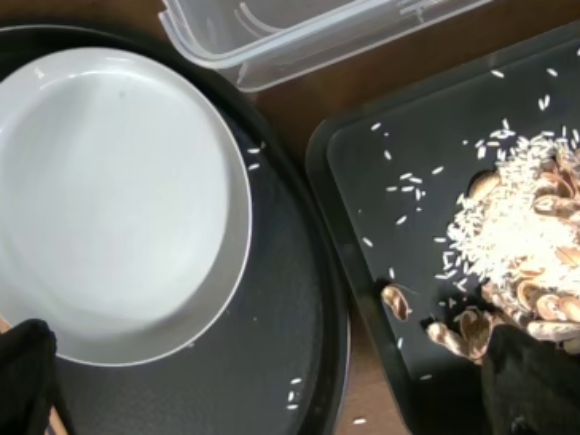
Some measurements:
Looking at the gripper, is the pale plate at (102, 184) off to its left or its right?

Going by the photo, left.

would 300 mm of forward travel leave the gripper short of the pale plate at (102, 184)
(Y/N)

N

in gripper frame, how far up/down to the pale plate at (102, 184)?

Go 74 mm down.

